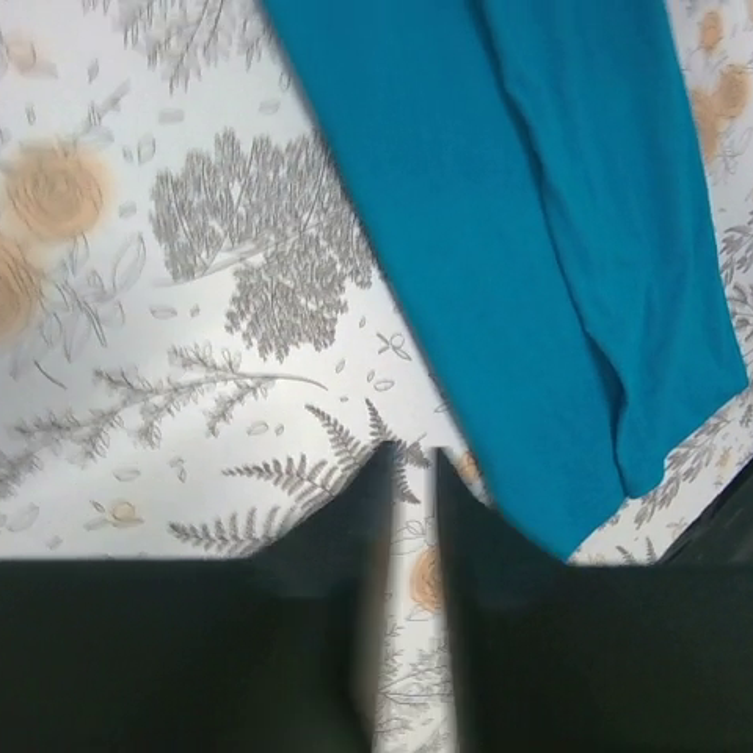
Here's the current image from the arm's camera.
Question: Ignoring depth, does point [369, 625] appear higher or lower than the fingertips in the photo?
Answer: Lower

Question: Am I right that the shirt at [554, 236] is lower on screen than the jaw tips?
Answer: No

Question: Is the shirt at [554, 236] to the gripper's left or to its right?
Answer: Right

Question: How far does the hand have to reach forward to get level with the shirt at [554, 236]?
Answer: 17.0 cm

